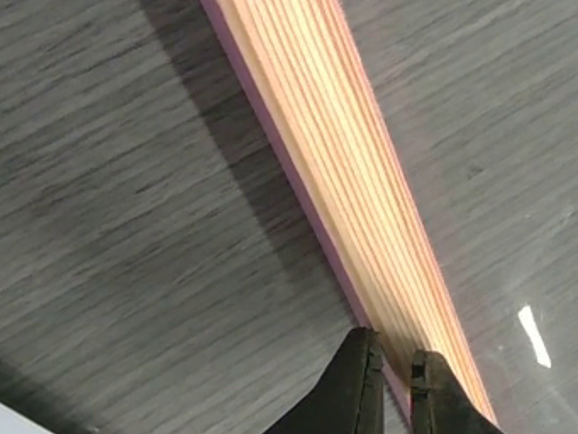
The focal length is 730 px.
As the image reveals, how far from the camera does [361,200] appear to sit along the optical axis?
5.73 inches

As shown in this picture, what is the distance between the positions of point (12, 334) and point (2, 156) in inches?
1.34

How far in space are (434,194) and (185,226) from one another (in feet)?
0.17

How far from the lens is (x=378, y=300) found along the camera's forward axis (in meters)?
0.15

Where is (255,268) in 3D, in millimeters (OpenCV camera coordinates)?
(-6, 11, 151)

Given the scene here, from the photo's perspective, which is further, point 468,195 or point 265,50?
point 468,195

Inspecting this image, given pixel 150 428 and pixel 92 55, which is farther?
pixel 150 428

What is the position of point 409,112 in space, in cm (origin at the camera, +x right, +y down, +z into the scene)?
(2.4, -2.1, 14.7)

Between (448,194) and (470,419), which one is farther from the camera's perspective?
(448,194)

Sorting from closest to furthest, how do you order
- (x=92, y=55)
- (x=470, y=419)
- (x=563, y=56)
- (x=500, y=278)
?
(x=470, y=419), (x=92, y=55), (x=563, y=56), (x=500, y=278)

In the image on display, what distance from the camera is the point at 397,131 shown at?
0.15 metres

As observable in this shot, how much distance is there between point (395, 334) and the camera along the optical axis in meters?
0.16

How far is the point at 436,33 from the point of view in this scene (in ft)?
0.46

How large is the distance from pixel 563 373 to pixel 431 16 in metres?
0.11

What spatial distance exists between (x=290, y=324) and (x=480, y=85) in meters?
0.07

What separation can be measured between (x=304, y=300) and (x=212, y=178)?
0.114 ft

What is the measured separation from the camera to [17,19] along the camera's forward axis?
12.2 cm

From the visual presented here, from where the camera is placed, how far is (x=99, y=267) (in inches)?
5.59

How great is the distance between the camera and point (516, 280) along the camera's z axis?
0.17 m

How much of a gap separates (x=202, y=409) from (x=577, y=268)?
3.85 inches

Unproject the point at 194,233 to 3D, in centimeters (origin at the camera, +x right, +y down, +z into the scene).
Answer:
(-1.7, 0.3, 14.4)

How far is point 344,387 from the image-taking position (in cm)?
11.2

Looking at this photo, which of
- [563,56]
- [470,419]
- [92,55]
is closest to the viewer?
[470,419]
